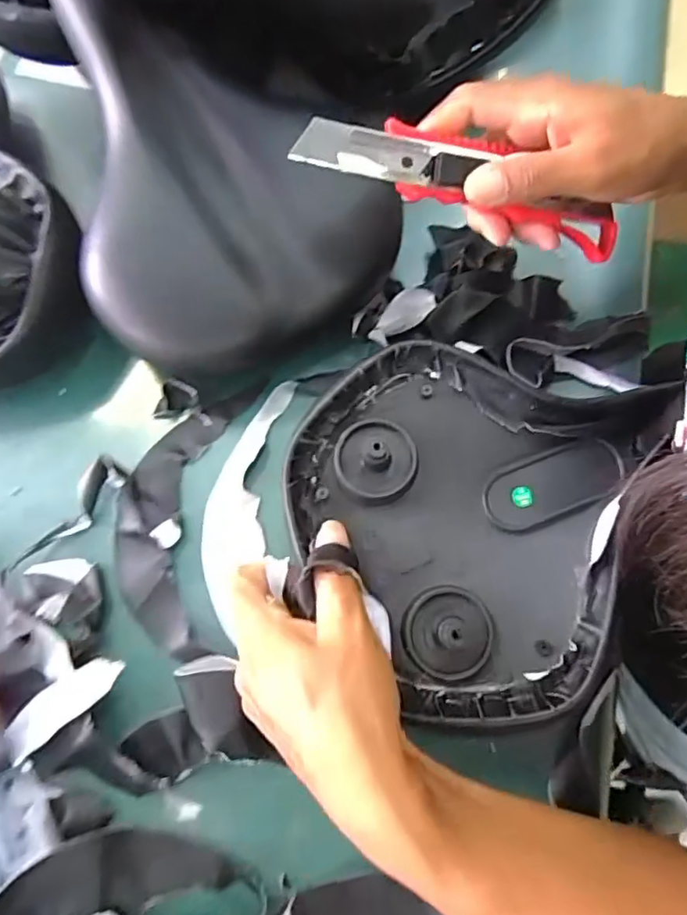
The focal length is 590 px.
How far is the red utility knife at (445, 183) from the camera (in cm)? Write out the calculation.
Opposite edges: (307, 123), (618, 226)
Actual size across the view ≈ 16.0 cm
Size in the image = √((618 − 307)² + (226 − 123)²) = 328 px
Depth = focal length × actual size ÷ size in the image = 590 × 16.0 ÷ 328 = 28.8 cm
